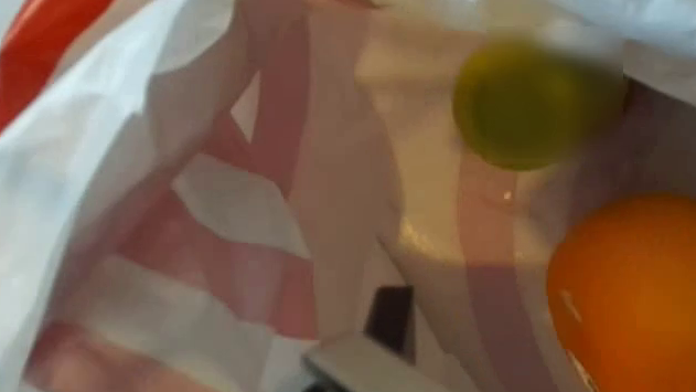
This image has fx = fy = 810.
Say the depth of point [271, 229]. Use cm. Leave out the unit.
23.4

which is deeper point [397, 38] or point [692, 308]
point [397, 38]

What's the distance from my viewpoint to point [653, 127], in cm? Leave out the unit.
26.3

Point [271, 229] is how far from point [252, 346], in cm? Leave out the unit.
3.5

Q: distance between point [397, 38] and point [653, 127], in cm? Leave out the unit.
10.1

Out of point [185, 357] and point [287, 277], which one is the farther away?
point [287, 277]

